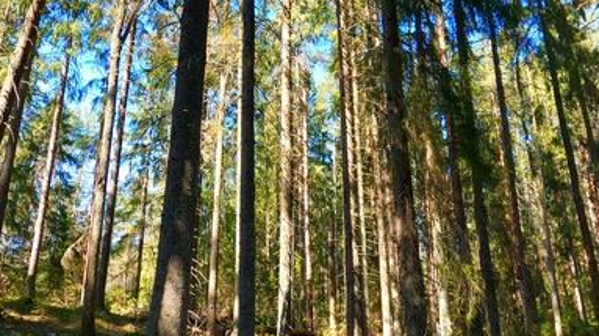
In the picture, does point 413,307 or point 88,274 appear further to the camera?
point 88,274

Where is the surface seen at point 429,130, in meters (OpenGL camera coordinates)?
(2.07, 0.60, -9.01)

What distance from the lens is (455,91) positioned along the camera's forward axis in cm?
941

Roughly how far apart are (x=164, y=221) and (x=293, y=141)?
8.29 metres

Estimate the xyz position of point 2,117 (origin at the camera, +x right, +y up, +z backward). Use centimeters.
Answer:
(-399, 67, -775)

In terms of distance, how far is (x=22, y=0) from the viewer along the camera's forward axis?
357 inches

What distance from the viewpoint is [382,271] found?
53.4 ft

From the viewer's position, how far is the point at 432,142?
9.05 metres

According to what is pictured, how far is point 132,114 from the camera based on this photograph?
989 inches

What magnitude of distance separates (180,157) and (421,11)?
16.0 ft

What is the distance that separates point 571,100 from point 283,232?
386 inches

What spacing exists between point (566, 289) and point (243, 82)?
115 feet

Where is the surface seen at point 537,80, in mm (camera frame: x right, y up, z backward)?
(10925, 4018, -25840)

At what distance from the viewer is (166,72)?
49.3 feet

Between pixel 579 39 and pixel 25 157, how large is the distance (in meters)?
19.9

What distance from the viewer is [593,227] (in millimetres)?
30037

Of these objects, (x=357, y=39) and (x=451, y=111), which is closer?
(x=451, y=111)

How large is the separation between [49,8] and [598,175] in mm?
14767

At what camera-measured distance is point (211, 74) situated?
52.6 feet

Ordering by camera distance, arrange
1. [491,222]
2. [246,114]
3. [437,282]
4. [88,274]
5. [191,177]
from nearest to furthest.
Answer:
1. [191,177]
2. [437,282]
3. [246,114]
4. [88,274]
5. [491,222]

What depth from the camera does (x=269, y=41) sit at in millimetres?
16743

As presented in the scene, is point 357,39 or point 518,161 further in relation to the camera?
point 518,161

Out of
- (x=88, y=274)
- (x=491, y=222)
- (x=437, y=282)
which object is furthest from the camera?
(x=491, y=222)
